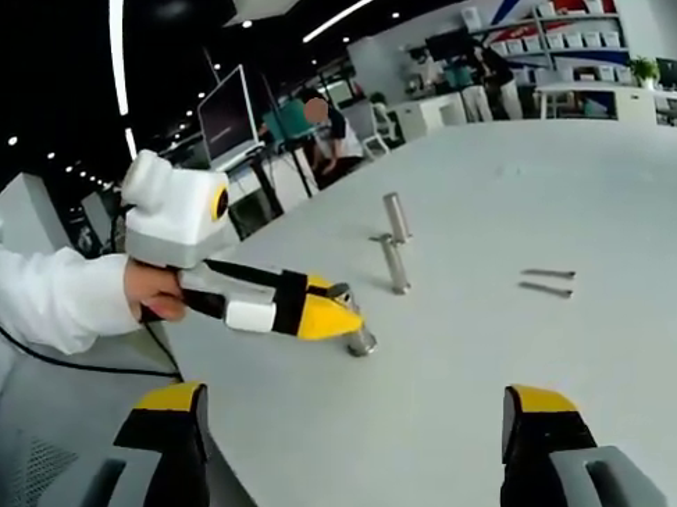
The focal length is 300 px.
What depth does the camera see the point at [492, 413] at? Reply in plain English. 14.8 cm, roughly.
What depth does the camera see the point at [498, 386] at? Reply in plain English. 16.3 cm, roughly.
What depth does the camera see the point at [238, 149] at? Reply in plain English. 79.8 cm, roughly.
What depth does the camera see the point at [220, 193] at? Reply in plain English. 19.3 cm, roughly.
